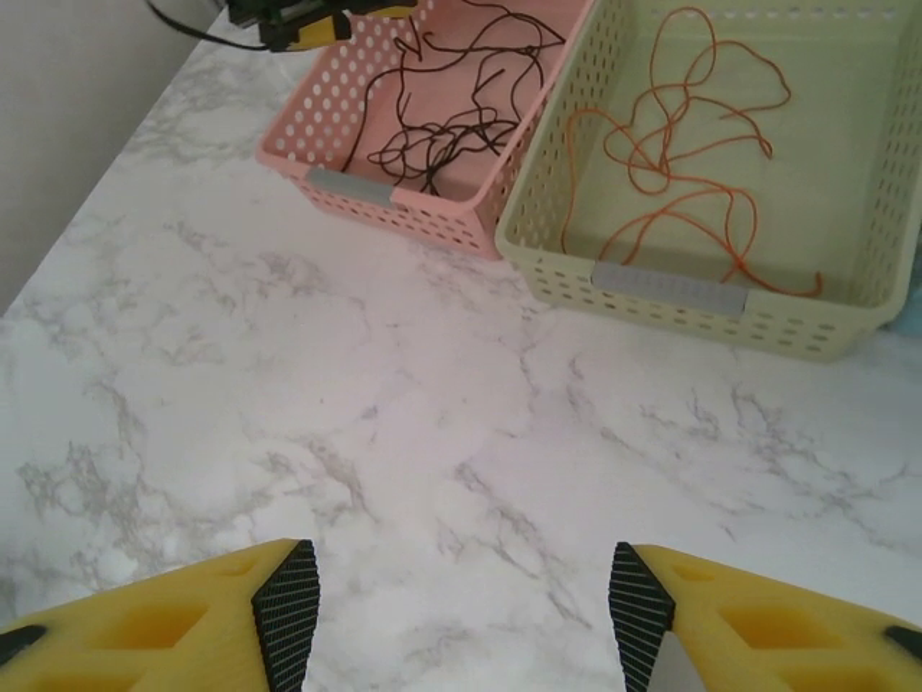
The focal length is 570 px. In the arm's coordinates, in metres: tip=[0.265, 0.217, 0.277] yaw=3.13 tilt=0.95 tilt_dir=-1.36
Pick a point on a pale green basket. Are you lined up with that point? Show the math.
Pale green basket: pixel (837, 193)
Spot straight below the gripper: (600, 616)
Gap right in the picture ≈ 0.180 m
Gap up in the picture ≈ 0.251 m
Picture right, in the arm's axes = (cos(yaw), sin(yaw)) = (cos(3.13), sin(3.13)) = (-1.000, 0.012)
Picture up, in the arm's axes = (-sin(yaw), cos(yaw)) = (-0.012, -1.000)
Move = gap right * picture right + gap up * picture up = 0.180 * (-1.000, 0.012) + 0.251 * (-0.012, -1.000) = (-0.183, -0.249) m
New position = tip + move = (0.265, 0.217) + (-0.183, -0.249) = (0.082, -0.032) m
Distance to move = sqrt((-0.183)^2 + (-0.249)^2) = 0.309 m
Lined up (within 0.02 m)? 0.309 >= 0.02, so no
